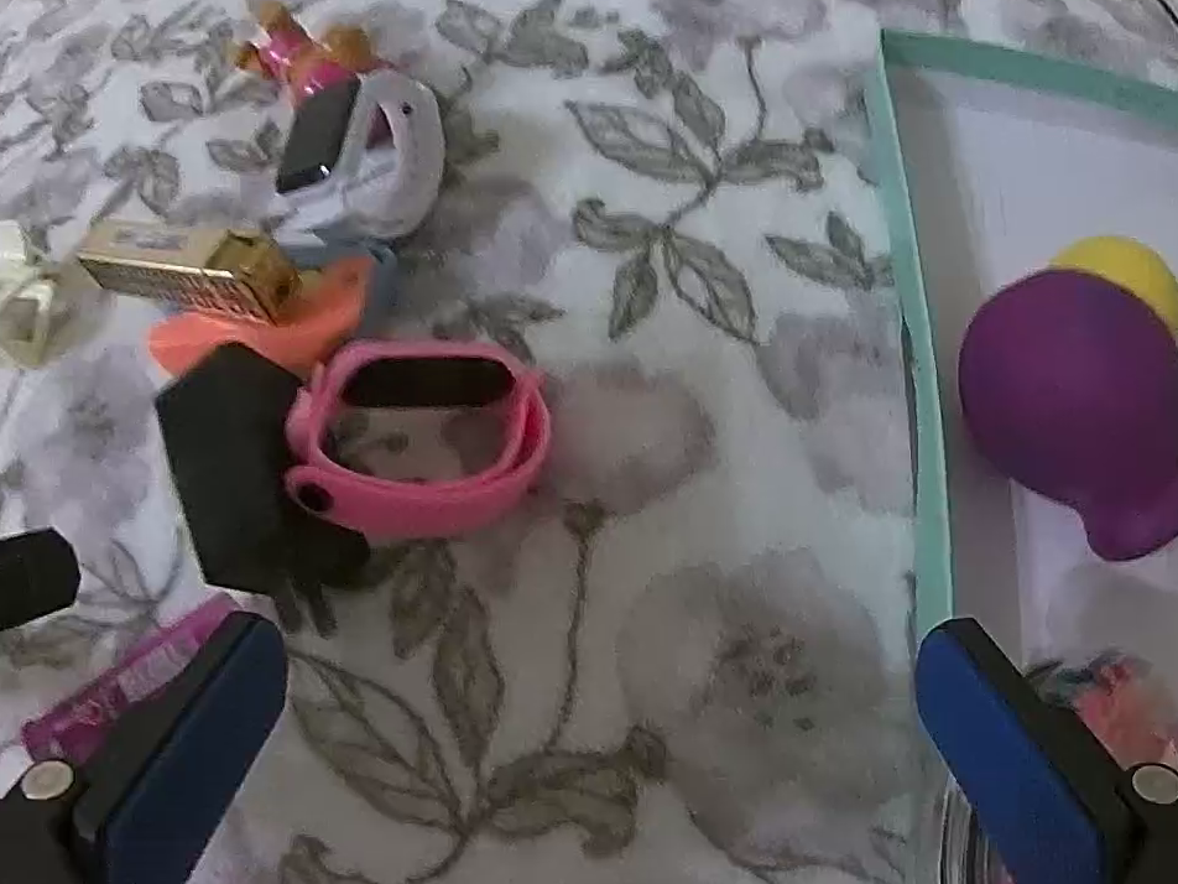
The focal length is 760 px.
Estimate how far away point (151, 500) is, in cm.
19.0
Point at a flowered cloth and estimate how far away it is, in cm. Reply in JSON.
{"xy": [564, 845], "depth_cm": 14.5}
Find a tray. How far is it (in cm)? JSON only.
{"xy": [1004, 157], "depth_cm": 22.7}
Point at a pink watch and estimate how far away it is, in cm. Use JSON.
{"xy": [371, 369], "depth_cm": 17.4}
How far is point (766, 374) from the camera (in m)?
0.196
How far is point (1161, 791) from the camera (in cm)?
5.9
